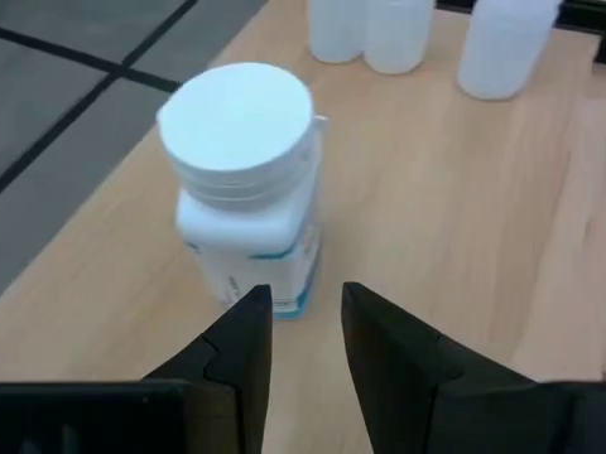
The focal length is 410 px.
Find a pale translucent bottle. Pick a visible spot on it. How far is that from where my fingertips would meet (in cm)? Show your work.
Where the fingertips would meet: at (305, 303), depth ≈ 11.0 cm
Pale translucent bottle: at (511, 23), depth ≈ 18.1 cm
Ahead = object depth − fingertip depth = 18.1 − 11.0 = 7.1 cm
Right of the fingertips ≈ 9.9 cm
Down from the fingertips ≈ -11.2 cm
Straight-line distance = √(ahead² + right² + down²) = √(7.1² + 9.9² + (-11.2)²) = 16.5 cm
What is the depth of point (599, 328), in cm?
27.6
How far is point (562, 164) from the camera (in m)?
0.176
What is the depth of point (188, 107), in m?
0.103
